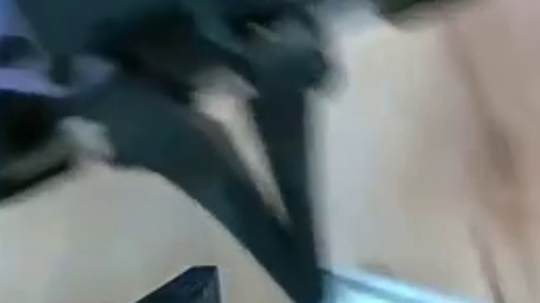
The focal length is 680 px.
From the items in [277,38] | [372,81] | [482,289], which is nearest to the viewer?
[277,38]

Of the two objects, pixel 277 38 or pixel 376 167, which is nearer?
pixel 277 38

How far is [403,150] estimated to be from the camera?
286 millimetres

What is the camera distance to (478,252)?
0.24 meters

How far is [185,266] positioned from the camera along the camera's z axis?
26.4 cm

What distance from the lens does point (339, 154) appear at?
0.29m

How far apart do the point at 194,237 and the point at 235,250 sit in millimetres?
19

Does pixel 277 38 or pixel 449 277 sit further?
pixel 449 277

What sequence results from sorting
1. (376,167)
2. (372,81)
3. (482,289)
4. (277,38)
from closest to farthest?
1. (277,38)
2. (482,289)
3. (376,167)
4. (372,81)

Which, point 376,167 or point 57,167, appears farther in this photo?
point 376,167

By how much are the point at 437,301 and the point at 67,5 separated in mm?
134

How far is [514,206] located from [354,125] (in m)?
0.08

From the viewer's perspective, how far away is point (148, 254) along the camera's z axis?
0.27 m

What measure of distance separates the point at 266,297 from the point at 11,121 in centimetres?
10.4

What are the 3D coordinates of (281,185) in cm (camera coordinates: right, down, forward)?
(0.4, 1.1, 21.5)

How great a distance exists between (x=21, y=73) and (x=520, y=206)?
17.9cm

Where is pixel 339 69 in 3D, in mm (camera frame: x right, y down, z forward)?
(35, -40, 334)

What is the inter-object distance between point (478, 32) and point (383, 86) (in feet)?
0.20

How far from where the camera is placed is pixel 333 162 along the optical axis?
289 mm

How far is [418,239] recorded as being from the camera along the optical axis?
250 millimetres

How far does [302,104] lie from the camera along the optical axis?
0.21m

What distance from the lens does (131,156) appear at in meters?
0.21

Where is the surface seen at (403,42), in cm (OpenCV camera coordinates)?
(6.8, -5.5, 34.1)
